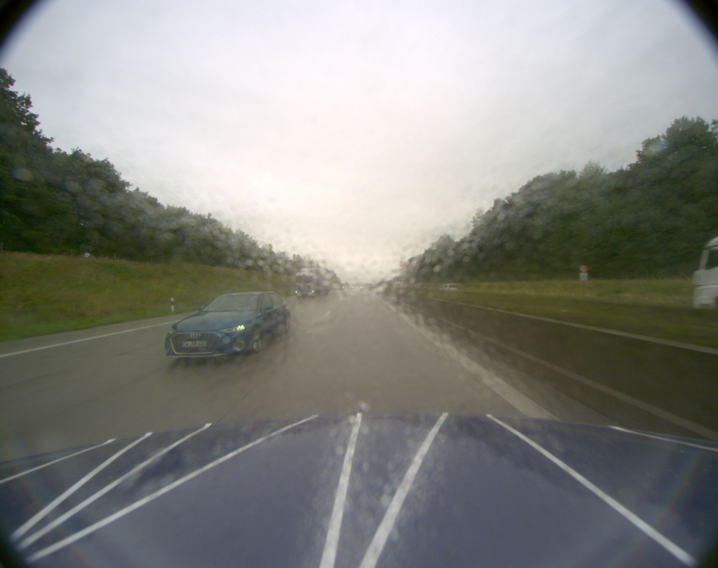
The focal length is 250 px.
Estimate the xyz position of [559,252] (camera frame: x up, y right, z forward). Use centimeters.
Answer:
(630, 3642, 4622)

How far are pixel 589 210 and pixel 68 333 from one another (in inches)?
2421

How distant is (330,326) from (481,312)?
19.3 ft

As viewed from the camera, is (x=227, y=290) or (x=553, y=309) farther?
(x=227, y=290)

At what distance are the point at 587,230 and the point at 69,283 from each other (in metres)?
64.3

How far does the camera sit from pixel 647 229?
35828mm

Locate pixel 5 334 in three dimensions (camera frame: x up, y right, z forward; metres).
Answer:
(-1.69, -12.74, 9.04)

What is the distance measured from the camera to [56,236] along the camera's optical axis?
84.1ft

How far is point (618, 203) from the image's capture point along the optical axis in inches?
1526

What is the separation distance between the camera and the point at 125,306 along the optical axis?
55.0ft

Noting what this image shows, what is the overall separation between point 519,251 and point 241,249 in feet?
254

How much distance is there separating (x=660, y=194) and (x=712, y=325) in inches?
2266

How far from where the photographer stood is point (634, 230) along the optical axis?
119 feet

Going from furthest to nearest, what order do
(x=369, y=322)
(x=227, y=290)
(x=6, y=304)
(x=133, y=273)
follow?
(x=227, y=290)
(x=133, y=273)
(x=6, y=304)
(x=369, y=322)

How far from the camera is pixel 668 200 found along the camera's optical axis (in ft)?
127

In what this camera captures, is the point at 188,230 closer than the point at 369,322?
No

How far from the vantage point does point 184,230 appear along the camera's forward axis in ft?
178

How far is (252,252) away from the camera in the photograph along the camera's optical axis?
77.4 metres

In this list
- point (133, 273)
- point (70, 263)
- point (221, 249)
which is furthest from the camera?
point (221, 249)

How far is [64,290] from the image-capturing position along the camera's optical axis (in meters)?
16.0

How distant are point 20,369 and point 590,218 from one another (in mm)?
62330

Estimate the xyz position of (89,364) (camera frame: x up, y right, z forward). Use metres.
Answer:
(-1.82, -6.37, 5.93)

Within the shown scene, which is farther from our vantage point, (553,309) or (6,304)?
(6,304)
